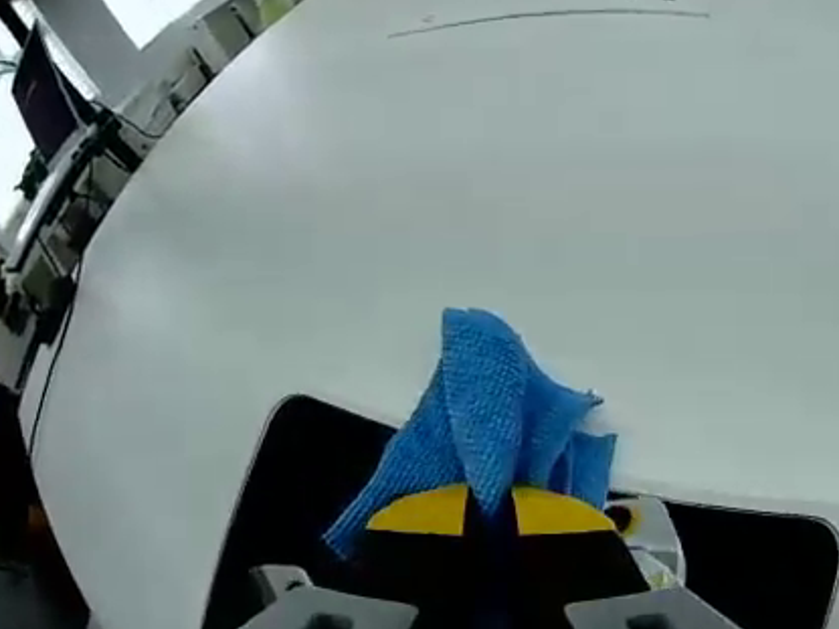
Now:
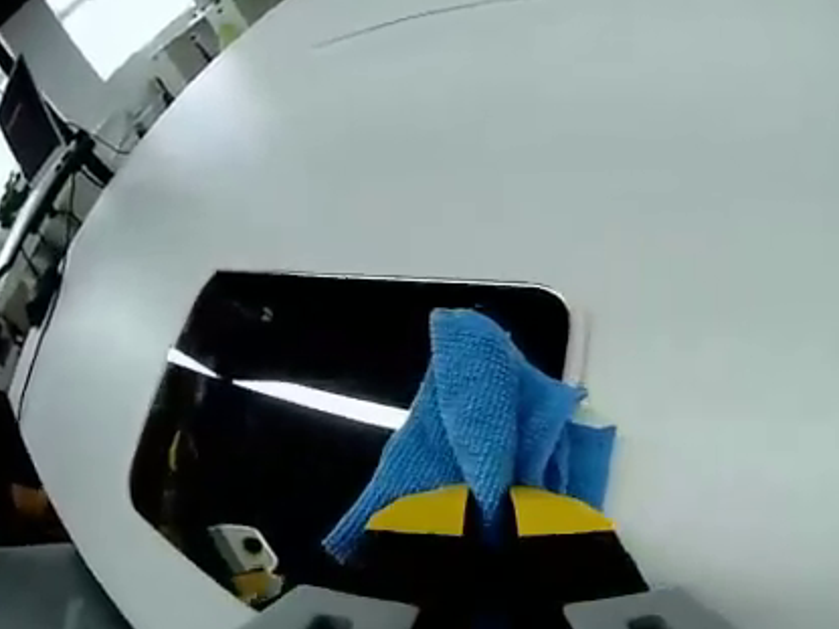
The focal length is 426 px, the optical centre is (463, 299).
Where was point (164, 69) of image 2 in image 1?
[202, 40]
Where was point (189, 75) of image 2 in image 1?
[228, 50]
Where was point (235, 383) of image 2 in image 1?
hidden
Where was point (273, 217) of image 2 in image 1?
[386, 314]
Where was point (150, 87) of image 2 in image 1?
[187, 58]
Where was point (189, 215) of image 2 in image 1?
[240, 264]
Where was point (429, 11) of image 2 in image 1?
[557, 13]
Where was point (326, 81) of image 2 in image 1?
[431, 92]
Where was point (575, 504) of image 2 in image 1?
on the gripper
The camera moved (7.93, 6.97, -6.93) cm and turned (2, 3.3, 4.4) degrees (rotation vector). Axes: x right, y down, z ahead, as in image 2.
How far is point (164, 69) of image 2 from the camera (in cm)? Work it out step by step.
In image 1: (202, 40)
Lens distortion: too large to triangulate
Estimated depth ≈ 344.3 cm
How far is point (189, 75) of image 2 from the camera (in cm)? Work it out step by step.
In image 1: (228, 50)
Lens distortion: too large to triangulate
Estimated depth ≈ 359.7 cm
